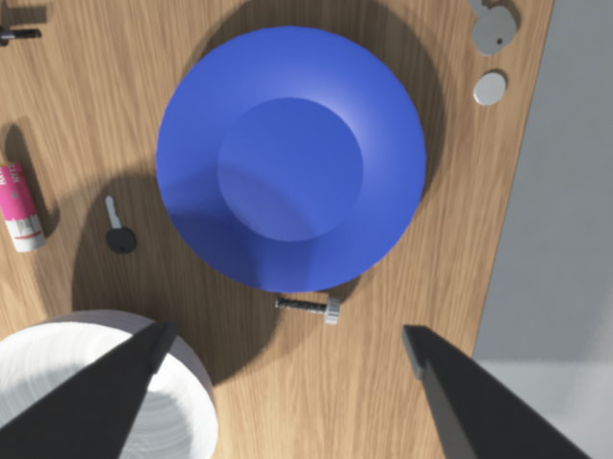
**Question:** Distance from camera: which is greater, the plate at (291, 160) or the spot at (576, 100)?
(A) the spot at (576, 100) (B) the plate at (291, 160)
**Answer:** (A) the spot at (576, 100)

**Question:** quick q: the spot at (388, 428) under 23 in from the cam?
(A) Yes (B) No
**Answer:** (A) Yes

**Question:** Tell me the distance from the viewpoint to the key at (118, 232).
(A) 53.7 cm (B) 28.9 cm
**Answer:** (B) 28.9 cm

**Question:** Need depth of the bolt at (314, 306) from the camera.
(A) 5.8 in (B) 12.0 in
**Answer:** (B) 12.0 in

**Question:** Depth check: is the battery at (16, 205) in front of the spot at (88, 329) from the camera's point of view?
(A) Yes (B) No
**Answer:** (A) Yes

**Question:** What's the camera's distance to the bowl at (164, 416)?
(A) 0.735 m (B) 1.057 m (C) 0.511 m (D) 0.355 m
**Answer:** (D) 0.355 m

